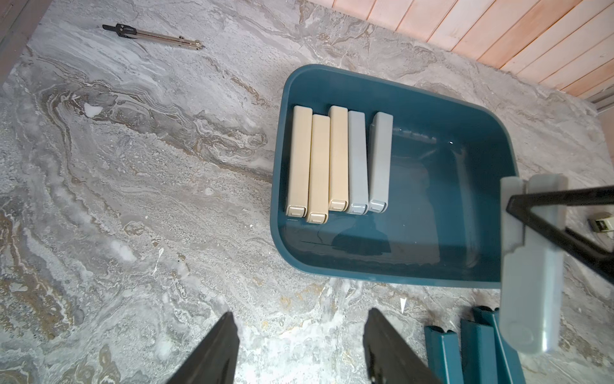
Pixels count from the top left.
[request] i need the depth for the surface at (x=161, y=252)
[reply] In this image, the depth of the surface at (x=161, y=252) is roughly 25.7cm.
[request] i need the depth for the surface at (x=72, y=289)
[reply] In this image, the depth of the surface at (x=72, y=289) is roughly 23.1cm.
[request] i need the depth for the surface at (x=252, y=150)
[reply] In this image, the depth of the surface at (x=252, y=150) is roughly 31.0cm.
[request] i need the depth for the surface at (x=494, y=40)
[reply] In this image, the depth of the surface at (x=494, y=40) is roughly 44.2cm.
